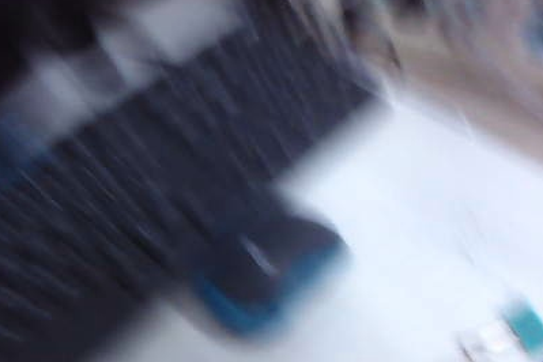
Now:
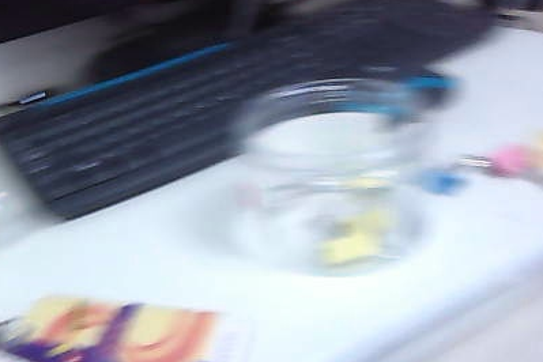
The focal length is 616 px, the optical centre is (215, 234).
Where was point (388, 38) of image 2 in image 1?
[252, 142]
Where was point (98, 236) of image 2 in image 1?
out of view
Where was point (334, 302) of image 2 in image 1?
out of view
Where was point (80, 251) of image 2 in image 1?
out of view
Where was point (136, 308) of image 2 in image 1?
out of view
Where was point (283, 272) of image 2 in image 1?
out of view
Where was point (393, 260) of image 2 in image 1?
out of view
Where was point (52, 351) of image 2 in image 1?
out of view
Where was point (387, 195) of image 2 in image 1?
out of view
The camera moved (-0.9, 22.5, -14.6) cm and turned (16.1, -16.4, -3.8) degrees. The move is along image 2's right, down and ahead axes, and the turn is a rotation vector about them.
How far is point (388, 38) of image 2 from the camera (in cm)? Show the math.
Same point in image 1: (252, 142)
Lens distortion: small
Without the rotation = (252, 142) rotated by (-16.1, 16.4, 3.8) degrees = (439, 326)
Parallax in y = 326 − 38 = 288 px
Pixels from centre = 326 − 234 = 92 px
Depth = (focal length × move down − pixels from centre × move ahead) ÷ parallax = (616 × 22.5 − 92 × (-14.6)) ÷ 288 = (13860 − (-1343.2)) ÷ 288 = 15203.2 ÷ 288 = 52.8 cm
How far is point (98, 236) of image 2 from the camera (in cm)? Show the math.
Same point in image 1: out of view, so can't triangulate
Estimated depth ≈ 37.9 cm
